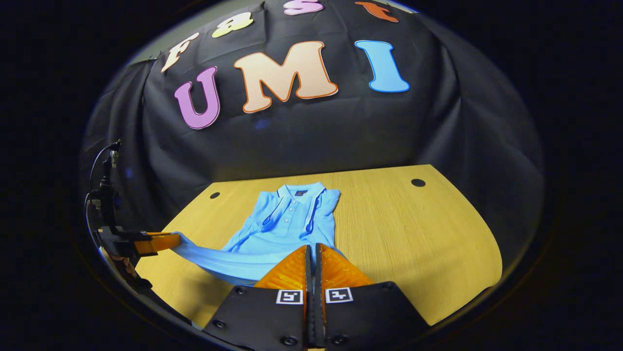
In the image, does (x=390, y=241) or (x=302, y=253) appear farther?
(x=390, y=241)

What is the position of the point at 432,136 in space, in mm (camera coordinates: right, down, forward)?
(549, -221, 526)

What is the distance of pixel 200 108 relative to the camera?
468 mm

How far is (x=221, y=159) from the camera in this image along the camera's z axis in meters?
0.618

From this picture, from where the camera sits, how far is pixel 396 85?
1.369ft

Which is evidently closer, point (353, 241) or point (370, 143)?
point (353, 241)

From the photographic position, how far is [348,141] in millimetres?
555

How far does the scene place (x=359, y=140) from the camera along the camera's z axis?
0.550m

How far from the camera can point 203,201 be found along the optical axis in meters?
0.561

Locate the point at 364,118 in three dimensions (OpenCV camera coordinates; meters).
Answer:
(0.188, -0.249, 0.503)

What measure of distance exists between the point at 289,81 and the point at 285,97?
7.1 centimetres

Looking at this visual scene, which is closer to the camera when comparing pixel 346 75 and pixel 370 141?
pixel 346 75

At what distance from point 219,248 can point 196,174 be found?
1.656ft

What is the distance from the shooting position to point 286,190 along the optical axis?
1.729ft

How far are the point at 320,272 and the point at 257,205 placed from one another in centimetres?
40.9

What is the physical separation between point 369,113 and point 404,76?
0.257 meters

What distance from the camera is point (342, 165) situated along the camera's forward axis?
61.5 cm
